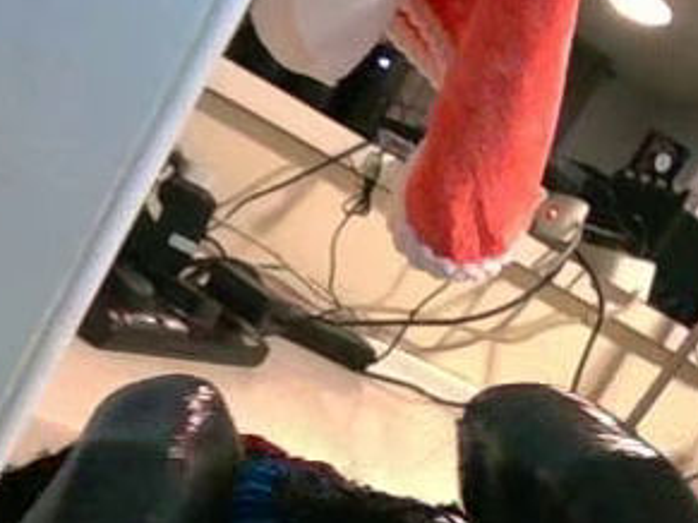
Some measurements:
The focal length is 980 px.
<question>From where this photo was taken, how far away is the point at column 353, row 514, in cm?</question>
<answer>8.2cm</answer>
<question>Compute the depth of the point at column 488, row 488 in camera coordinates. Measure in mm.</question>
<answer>86mm</answer>
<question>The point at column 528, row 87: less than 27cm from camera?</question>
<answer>No</answer>
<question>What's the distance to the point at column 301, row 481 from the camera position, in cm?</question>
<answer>8.6cm</answer>
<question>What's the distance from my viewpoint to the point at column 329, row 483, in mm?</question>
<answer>89mm</answer>
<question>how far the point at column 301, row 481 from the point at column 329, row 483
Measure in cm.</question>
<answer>0.3cm</answer>
